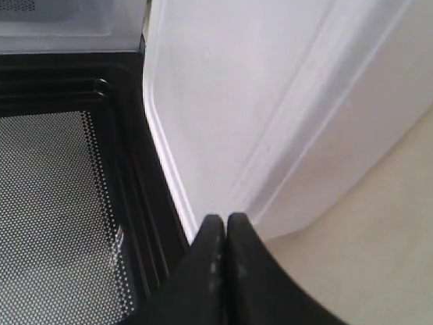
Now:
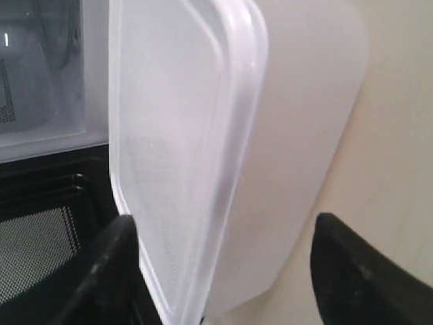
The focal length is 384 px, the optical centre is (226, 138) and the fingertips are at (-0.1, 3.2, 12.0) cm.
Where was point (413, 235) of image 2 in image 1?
out of view
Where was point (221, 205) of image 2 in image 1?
[308, 130]
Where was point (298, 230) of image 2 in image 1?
[357, 177]
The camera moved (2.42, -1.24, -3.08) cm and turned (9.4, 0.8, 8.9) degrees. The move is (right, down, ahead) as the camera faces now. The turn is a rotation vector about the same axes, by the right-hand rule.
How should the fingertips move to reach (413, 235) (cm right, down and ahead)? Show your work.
In image 1: out of view, so can't triangulate
Estimated depth ≈ 14.0 cm
Right of the camera = (x - centre x) · depth / focal length = (413 - 226) · 14.0 / 384 = 6.8 cm
Down from the camera = (y - centre y) · depth / focal length = (235 - 138) · 14.0 / 384 = 3.5 cm
Offset = (right, down, depth) - fingertips = (6.8, 3.5, 14.0) - (-0.1, 3.2, 12.0) = (6.9, 0.3, 2.0) cm
Between the fingers? no
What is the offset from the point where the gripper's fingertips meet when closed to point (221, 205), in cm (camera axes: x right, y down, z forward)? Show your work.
In image 1: (308, 130)
Lens distortion: small
Corrected for the turn = (308, 130) rotated by (-9.4, -0.8, -8.9) degrees = (306, 181)
Disparity in x = 306 - 221 = 85 px
Pixels from centre = 306 - 226 = 80 px
Depth = (focal length · move right - pixels from centre · move ahead) / disparity = (384 · 2.42 - 80 · (-3.08)) / 85 = (929.28 - (-246.4)) / 85 = 1175.68 / 85 = 13.8 cm
Right of the camera = (x - centre x) · depth / focal length = (221 - 226) · 13.8 / 384 = -0.2 cm
Down from the camera = (y - centre y) · depth / focal length = (205 - 138) · 13.8 / 384 = 2.4 cm
Offset = (right, down, depth) - fingertips = (-0.2, 2.4, 13.8) - (-0.1, 3.2, 12.0) = (-0.1, -0.8, 1.8) cm
Between the fingers? no
